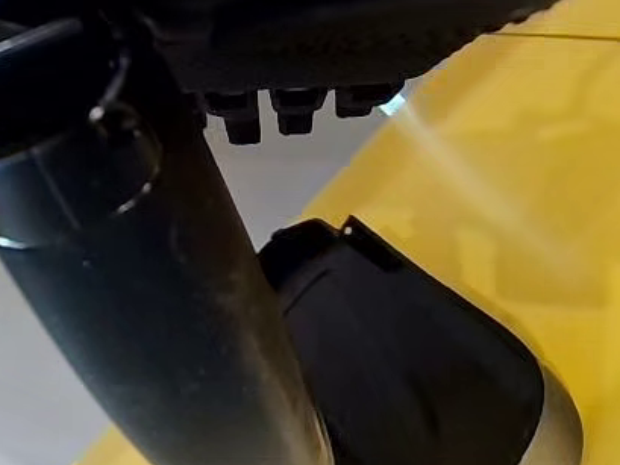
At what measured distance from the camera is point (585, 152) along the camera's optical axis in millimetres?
281

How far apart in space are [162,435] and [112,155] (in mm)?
50

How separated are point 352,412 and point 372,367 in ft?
0.084

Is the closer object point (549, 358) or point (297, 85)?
point (297, 85)

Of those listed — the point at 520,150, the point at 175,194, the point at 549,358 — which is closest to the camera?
the point at 175,194

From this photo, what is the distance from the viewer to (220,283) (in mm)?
72

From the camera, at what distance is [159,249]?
6.1cm

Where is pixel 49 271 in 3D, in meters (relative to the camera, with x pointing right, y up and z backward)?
(-0.035, -0.005, -0.058)

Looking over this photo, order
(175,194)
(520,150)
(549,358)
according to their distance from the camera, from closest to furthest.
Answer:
(175,194) → (549,358) → (520,150)

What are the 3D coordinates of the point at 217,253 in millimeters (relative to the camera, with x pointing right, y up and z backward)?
(-15, -3, -70)

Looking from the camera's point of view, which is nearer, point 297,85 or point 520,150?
point 297,85

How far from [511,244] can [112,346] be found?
0.252 m

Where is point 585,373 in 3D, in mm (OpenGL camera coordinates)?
(113, -59, -203)

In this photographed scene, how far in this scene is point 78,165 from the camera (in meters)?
0.052

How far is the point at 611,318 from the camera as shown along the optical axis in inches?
8.29

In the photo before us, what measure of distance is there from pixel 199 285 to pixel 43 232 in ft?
0.076

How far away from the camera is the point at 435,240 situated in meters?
0.317

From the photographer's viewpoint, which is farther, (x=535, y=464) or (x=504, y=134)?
(x=504, y=134)

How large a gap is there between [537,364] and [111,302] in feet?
0.606

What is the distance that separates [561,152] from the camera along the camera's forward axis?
0.294 meters

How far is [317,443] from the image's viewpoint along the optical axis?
103 millimetres

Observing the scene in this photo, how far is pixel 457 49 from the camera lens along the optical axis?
0.071m
